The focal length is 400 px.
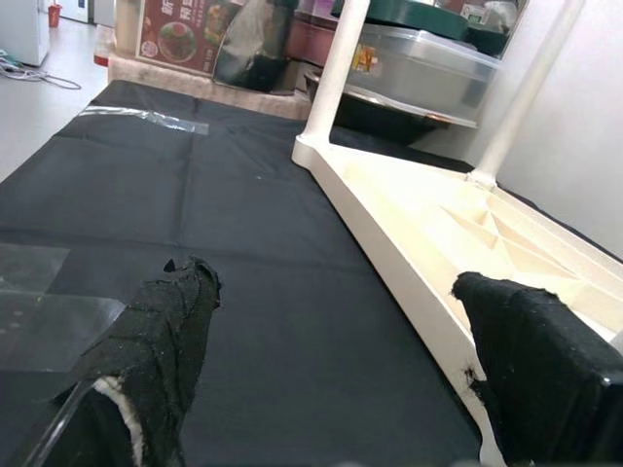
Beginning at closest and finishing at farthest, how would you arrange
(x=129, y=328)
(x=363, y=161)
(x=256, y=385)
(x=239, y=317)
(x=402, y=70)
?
(x=129, y=328) → (x=256, y=385) → (x=239, y=317) → (x=363, y=161) → (x=402, y=70)

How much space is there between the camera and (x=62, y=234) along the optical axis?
29.2 centimetres

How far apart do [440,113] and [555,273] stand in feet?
1.761

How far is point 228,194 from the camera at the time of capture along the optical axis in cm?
43.5

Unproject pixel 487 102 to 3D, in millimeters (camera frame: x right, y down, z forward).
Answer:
(422, -321, 966)

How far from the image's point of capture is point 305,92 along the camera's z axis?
3.811ft

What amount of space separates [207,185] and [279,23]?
0.789 meters

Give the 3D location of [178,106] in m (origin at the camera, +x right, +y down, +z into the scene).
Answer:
(-0.241, -0.223, 0.693)

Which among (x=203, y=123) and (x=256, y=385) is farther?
(x=203, y=123)

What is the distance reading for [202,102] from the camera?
76.8cm

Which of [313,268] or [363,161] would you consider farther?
[363,161]

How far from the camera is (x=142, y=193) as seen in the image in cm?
38.1

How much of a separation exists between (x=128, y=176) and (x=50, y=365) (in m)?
0.246

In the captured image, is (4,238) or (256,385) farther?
(4,238)

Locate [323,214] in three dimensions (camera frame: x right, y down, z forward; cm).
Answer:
(1.0, -2.2, 46.6)

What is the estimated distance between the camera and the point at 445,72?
85.6 cm

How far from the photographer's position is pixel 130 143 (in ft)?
1.582

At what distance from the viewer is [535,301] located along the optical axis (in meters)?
0.080

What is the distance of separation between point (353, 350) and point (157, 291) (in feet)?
0.703

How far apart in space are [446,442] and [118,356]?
0.221 meters

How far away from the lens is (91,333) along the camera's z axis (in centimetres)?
22.4

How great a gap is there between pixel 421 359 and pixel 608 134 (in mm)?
702

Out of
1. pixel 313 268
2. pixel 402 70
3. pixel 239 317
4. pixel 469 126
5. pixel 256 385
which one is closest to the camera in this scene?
pixel 256 385
